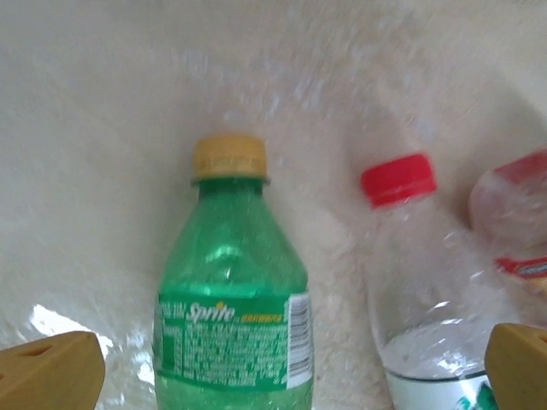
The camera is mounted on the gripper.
- As seen in the photo, which lies farther from the camera: the surface at (484, 144) or the surface at (115, 73)?
A: the surface at (115, 73)
B: the surface at (484, 144)
- B
- Who's farther from the camera here, the surface at (464, 25) or the surface at (116, 222)?
A: the surface at (116, 222)
B: the surface at (464, 25)
- B
- depth from camera for the surface at (486, 180)
A: 5.9 cm
B: 8.7 cm
C: 19.0 cm
D: 12.8 cm
- C
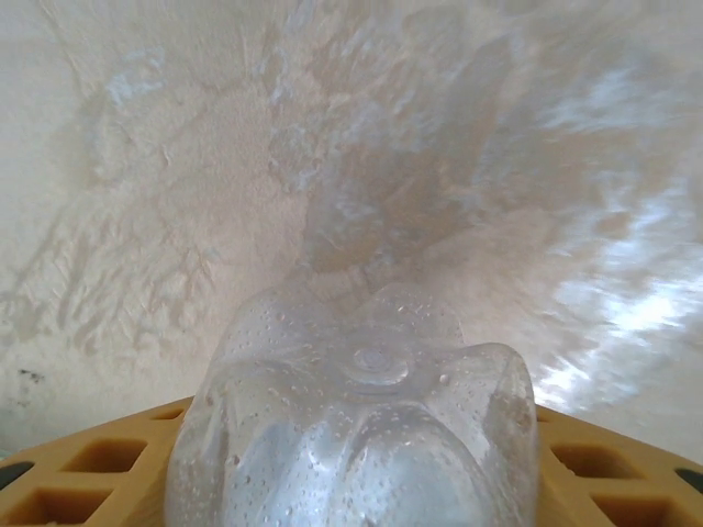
- As seen in the photo, which lies farther from the camera: the surface at (444, 101) or the surface at (43, 448)?
A: the surface at (444, 101)
B: the surface at (43, 448)
- A
- Who's farther from the camera here, the surface at (546, 485) or the surface at (85, 154)?
A: the surface at (85, 154)
B: the surface at (546, 485)
- A
- depth from camera for the surface at (353, 148)
A: 12.3 cm
B: 50.0 cm
C: 24.8 cm
D: 100.7 cm
- A
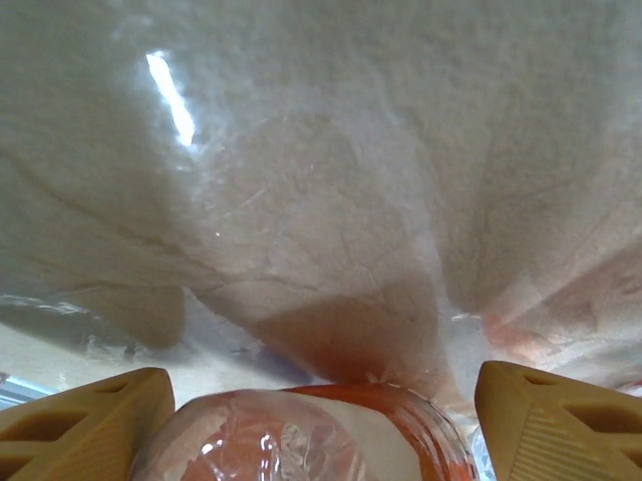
- As seen in the photo, which lies farther from the camera: the surface at (379, 294) or the surface at (196, 131)?
A: the surface at (379, 294)
B: the surface at (196, 131)
- A
- Who's farther from the camera here, the surface at (415, 357) or the surface at (436, 322)?
A: the surface at (415, 357)
B: the surface at (436, 322)
- A
- depth from camera for the surface at (121, 465)
A: 7.2 cm
B: 67.4 cm
C: 15.2 cm
D: 32.0 cm
- A
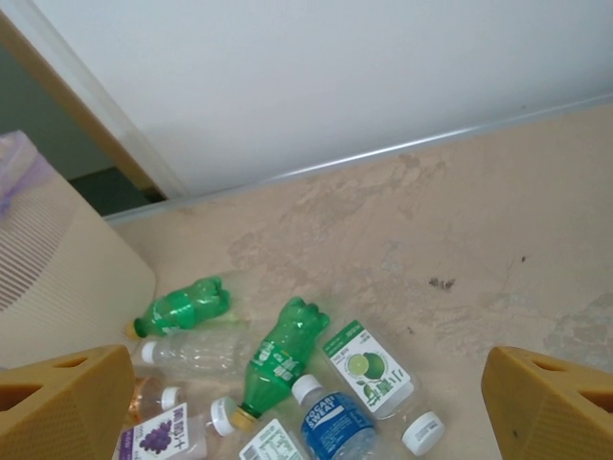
- As seen in the photo, which lies farther from the camera: the surface at (594, 176) or the surface at (123, 34)?
A: the surface at (123, 34)
B: the surface at (594, 176)
- A
- Who's farther from the camera here, the surface at (414, 189) or the surface at (200, 386)?
A: the surface at (414, 189)
B: the surface at (200, 386)
- A
- depth from camera for the surface at (237, 235)
A: 102.8 cm
B: 68.1 cm
- B
